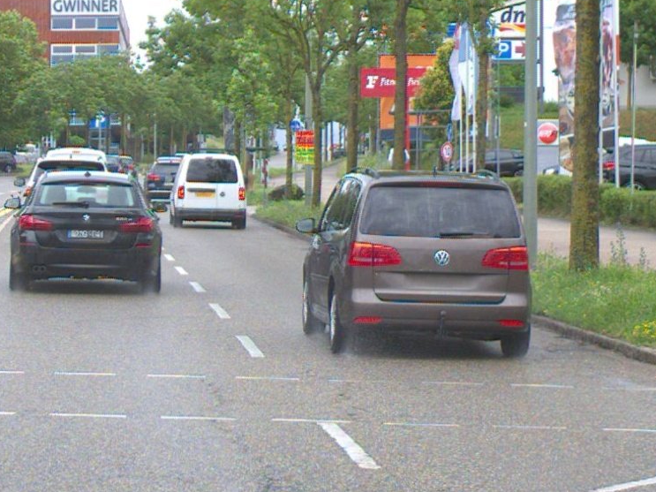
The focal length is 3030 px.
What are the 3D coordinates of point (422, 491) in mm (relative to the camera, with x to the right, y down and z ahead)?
(464, 1198, 14939)

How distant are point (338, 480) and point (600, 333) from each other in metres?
14.3

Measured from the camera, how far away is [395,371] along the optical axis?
952 inches

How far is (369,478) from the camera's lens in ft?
50.7

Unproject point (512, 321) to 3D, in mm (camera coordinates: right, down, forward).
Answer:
(1535, 628, 25371)

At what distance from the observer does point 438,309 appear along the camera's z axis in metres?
25.3

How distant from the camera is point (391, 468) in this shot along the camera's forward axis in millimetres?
16126

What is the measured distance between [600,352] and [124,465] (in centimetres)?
1183

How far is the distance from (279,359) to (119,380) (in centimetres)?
359

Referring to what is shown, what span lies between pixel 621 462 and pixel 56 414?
3973 millimetres

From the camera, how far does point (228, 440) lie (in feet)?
57.5

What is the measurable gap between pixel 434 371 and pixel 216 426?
240 inches

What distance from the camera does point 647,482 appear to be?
1569cm

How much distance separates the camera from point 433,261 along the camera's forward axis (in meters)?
25.3

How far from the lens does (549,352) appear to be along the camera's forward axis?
2596 centimetres

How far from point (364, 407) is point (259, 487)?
552cm

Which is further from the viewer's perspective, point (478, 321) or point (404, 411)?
point (478, 321)

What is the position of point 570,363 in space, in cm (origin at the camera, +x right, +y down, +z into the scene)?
(206, 99, 2592)

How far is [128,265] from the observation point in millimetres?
35454
